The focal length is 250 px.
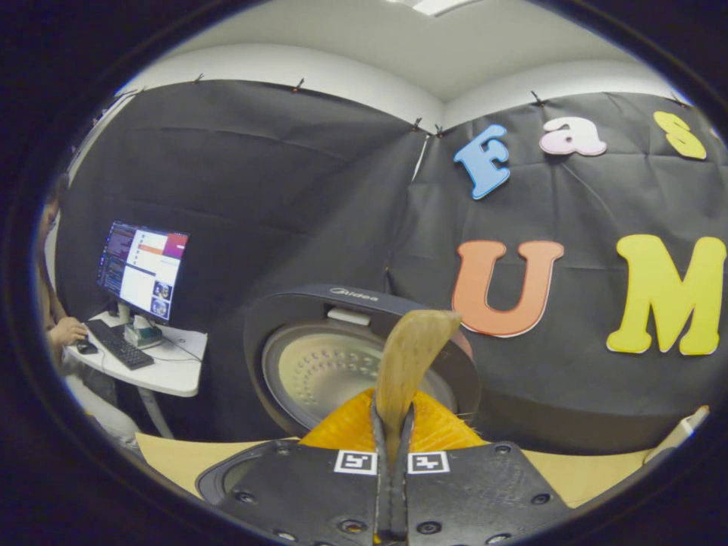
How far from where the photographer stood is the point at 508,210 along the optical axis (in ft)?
2.170

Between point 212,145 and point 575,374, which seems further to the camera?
point 212,145

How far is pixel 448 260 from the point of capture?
0.788 m

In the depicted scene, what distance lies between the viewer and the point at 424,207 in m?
0.971

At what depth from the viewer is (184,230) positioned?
0.712 meters

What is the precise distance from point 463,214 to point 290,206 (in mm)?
617

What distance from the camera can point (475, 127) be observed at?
2.985 feet

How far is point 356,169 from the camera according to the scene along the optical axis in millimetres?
975

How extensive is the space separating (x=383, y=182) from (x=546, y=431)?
1.163 m

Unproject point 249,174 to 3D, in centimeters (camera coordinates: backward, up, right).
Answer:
(-78.4, 42.0, -42.6)

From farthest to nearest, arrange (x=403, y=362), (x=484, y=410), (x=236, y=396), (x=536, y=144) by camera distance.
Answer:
(x=236, y=396), (x=536, y=144), (x=484, y=410), (x=403, y=362)

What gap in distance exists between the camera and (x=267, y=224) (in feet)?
2.734

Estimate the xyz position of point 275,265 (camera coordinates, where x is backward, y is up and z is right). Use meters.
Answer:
(-0.851, 0.035, -0.315)

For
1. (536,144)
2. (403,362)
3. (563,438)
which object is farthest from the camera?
(536,144)

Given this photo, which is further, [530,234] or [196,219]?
[196,219]

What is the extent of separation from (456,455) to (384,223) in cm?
101.2

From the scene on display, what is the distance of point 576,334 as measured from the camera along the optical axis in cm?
39.1

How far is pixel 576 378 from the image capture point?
13.67 inches

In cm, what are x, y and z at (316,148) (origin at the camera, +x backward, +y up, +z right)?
(-88.5, 57.8, -20.3)

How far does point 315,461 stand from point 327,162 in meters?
1.045

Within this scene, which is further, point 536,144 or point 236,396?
point 236,396

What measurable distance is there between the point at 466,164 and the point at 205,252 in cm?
106.0

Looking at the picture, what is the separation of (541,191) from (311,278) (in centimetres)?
84.2
